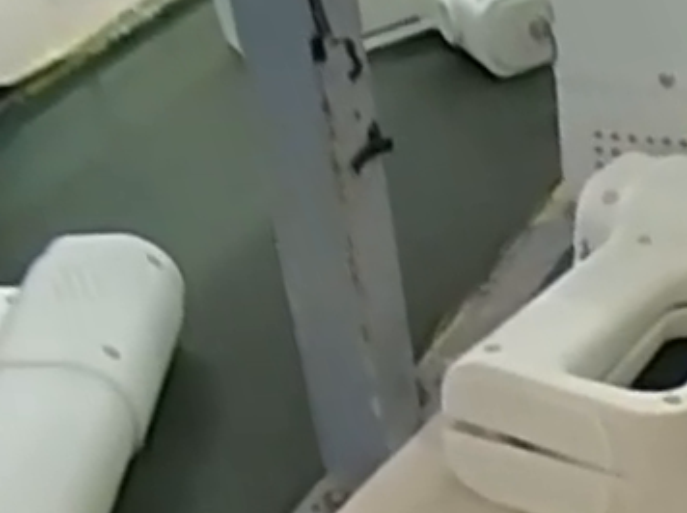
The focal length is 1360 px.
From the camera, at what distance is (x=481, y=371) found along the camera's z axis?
447 millimetres

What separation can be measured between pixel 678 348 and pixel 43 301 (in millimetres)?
257

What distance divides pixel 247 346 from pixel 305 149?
0.689 feet

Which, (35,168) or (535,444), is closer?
(535,444)

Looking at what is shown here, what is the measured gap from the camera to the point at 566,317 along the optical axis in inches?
18.51

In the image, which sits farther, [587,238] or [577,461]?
[587,238]

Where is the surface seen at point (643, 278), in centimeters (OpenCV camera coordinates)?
(11.1, 0.8, 49.8)

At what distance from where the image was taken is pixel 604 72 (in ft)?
1.94

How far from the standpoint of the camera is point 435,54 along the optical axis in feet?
2.88

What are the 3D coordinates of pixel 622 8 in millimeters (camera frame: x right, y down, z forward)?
(118, -105, 568)

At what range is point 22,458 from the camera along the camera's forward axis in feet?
1.66

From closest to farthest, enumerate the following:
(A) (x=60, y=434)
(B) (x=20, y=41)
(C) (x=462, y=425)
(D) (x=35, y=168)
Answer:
(C) (x=462, y=425), (A) (x=60, y=434), (D) (x=35, y=168), (B) (x=20, y=41)

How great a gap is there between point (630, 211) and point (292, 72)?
170 millimetres

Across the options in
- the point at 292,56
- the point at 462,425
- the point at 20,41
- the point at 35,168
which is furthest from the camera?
the point at 20,41

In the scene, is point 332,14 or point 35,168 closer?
point 332,14

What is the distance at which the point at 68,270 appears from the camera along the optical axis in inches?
23.09

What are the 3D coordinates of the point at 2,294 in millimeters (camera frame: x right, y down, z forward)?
(-147, 16, 597)

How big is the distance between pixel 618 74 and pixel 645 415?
21.1 centimetres

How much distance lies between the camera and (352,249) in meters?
0.46

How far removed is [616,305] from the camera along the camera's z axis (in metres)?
0.48

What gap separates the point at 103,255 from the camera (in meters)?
0.60

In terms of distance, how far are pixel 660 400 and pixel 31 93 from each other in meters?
0.62

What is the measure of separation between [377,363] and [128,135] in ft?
1.76
